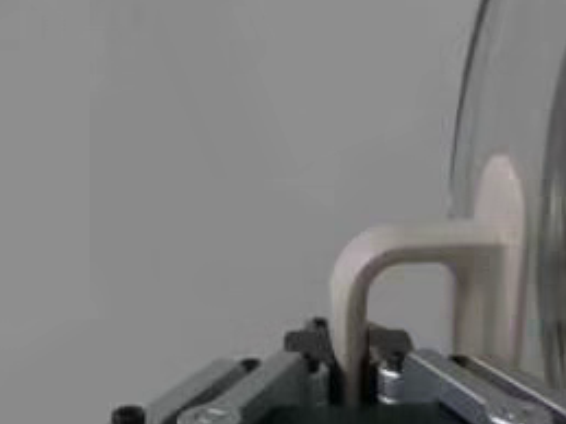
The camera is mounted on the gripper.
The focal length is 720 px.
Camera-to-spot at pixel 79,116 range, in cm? About 52.1 centimeters
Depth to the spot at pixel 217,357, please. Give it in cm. About 54.0 centimeters
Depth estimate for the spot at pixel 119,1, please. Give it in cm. About 50.9 centimeters
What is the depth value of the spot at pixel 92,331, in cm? About 53.9 centimeters
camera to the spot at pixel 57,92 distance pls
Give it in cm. About 52.0 centimeters
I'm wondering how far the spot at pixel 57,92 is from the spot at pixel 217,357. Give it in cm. About 22.5 centimeters
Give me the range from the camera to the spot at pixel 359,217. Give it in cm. About 52.6 centimeters
